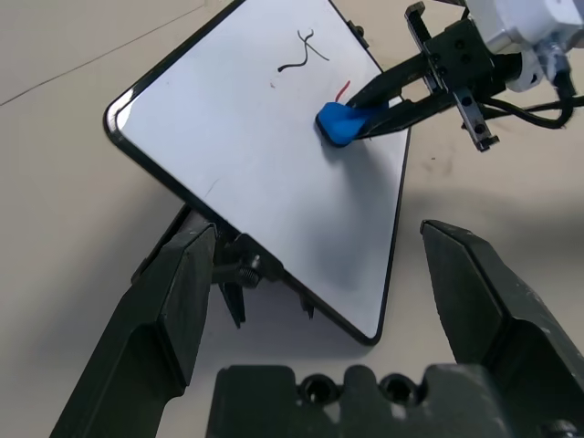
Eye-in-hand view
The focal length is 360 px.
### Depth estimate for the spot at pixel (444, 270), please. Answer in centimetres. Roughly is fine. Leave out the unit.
10

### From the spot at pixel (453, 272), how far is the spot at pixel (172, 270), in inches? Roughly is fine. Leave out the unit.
3

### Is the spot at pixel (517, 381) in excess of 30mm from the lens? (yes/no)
Yes

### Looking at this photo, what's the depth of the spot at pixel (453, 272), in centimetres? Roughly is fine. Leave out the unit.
10

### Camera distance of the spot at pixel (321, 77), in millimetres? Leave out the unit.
192

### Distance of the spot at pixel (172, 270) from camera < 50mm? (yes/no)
No

